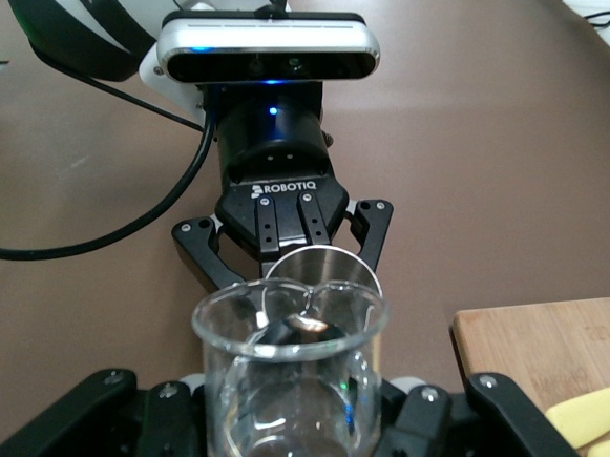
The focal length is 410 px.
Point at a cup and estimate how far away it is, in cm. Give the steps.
Pixel: (294, 383)
Edges: (205, 367), (373, 367)
Span in pixels = 373 - 205 = 168 px
Real span: about 4.7 cm
Distance = focal length * real span / span in pixels = 410 * 4.7 / 168 = 11.5 cm
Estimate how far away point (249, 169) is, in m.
0.23
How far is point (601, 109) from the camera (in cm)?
48.7
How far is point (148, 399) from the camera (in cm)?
10.8
